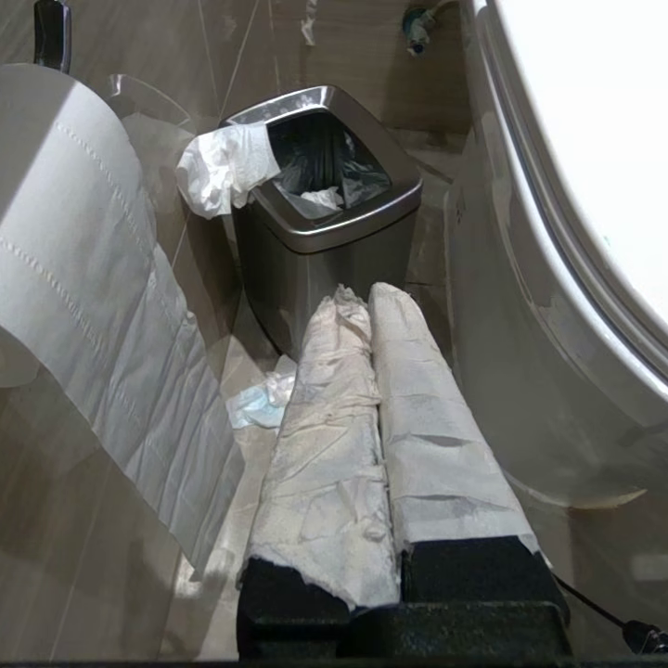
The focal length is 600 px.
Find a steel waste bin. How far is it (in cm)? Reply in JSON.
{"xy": [326, 231], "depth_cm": 60.7}
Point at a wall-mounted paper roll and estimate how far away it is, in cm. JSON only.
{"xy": [10, 231], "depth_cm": 16.7}
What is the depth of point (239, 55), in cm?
74.3
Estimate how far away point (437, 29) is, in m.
0.960
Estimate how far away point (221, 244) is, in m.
0.764
